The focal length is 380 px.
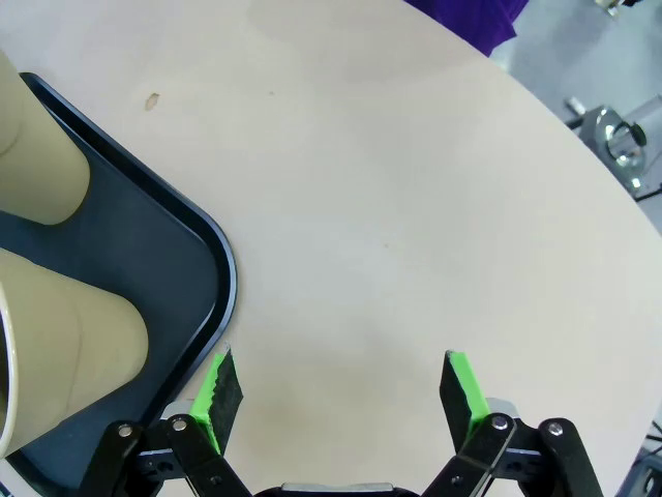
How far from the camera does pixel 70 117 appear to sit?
0.237m

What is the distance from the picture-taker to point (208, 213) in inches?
9.34

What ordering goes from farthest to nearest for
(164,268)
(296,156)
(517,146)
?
(517,146) → (296,156) → (164,268)

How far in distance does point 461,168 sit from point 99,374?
28.2cm

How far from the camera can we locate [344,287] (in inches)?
10.06

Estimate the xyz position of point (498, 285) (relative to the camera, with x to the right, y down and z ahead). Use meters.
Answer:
(0.125, 0.021, 0.273)

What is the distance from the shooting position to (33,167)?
0.161 metres

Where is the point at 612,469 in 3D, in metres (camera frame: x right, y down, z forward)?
(0.283, 0.217, 0.264)

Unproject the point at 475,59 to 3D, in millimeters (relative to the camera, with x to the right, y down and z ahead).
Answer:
(130, -187, 304)

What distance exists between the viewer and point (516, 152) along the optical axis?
11.61 inches

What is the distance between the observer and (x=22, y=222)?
22.2cm

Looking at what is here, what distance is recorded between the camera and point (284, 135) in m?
0.266

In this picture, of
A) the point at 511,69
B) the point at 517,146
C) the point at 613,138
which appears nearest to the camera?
the point at 517,146

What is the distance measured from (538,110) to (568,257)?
0.144 metres

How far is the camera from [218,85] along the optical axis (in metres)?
0.265

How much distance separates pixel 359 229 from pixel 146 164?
165 millimetres

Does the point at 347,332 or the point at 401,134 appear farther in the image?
the point at 401,134

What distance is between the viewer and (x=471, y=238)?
0.902 feet

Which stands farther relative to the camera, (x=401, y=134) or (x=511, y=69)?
(x=511, y=69)

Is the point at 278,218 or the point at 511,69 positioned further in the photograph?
the point at 511,69

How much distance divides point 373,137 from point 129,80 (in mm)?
209

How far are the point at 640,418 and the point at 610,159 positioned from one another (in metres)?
0.979

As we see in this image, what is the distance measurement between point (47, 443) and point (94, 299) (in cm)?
16.0
